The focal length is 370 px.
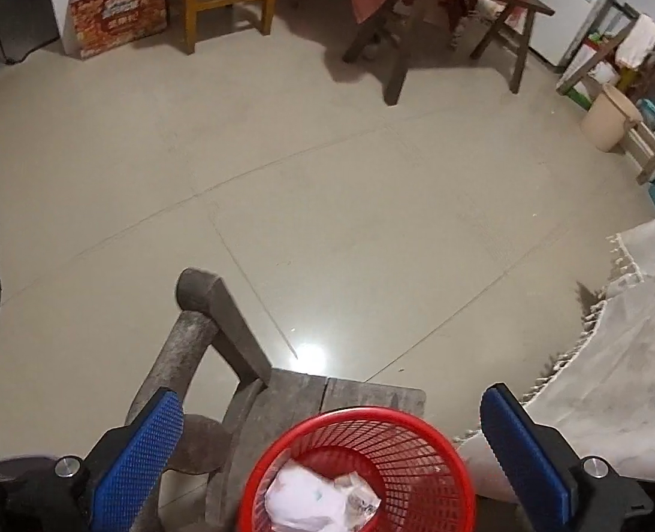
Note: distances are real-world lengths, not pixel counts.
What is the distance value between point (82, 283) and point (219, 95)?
27.59 inches

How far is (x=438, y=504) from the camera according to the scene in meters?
0.297

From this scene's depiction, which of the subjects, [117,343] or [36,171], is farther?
[36,171]

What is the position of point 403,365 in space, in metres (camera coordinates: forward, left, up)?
(0.744, -0.160, -0.209)

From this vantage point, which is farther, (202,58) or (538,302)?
(202,58)

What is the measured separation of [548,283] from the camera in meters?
0.924

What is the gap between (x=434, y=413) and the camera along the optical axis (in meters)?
0.704

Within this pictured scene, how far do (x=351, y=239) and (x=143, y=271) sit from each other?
1.593ft

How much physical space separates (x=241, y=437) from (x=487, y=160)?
3.639 ft

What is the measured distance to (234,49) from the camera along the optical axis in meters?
1.189

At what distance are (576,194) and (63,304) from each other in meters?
1.658

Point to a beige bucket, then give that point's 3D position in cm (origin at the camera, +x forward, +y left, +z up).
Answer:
(610,115), at (124.6, -132.0, 73.0)

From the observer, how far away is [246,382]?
1.331ft

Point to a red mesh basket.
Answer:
(362,519)

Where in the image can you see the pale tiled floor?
(331, 190)

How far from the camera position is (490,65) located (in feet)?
4.907

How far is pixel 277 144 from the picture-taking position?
977 millimetres

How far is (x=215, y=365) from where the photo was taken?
683 mm

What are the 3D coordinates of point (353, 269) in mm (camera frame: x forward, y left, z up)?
(833, -58, -8)

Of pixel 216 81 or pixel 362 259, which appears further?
pixel 216 81

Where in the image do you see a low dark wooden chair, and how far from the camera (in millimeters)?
(281, 407), 434 millimeters

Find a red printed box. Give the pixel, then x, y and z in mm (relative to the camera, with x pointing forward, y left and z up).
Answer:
[118, 20], at (1043, 821, 987)
